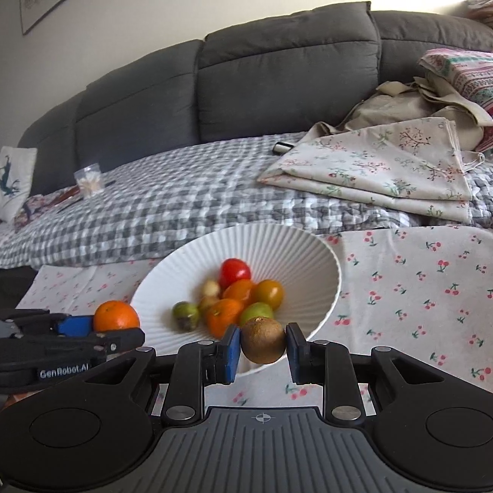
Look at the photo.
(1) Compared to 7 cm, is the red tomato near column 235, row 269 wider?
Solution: no
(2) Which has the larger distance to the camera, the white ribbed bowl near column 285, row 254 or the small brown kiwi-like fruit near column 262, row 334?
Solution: Looks like the white ribbed bowl.
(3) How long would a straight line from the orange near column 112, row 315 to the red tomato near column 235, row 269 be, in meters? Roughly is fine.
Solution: Roughly 0.14 m.
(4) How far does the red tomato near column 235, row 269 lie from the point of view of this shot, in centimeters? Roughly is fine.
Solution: It's about 30 cm away.
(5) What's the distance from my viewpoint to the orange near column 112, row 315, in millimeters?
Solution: Roughly 208 mm.
